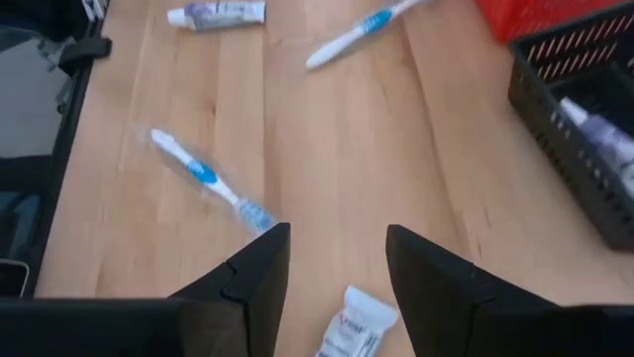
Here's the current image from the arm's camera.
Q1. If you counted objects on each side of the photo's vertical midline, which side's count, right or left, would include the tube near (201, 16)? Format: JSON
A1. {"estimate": "left"}

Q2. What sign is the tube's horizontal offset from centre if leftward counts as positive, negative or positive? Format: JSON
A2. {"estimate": "positive"}

